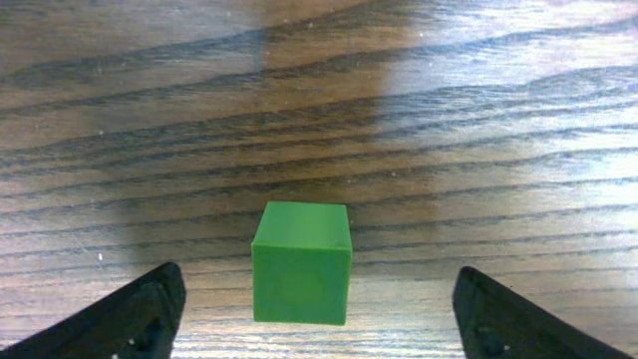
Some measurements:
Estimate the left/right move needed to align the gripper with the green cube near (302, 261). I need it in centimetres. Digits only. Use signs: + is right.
-0.4
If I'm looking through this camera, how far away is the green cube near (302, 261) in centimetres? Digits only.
8.4
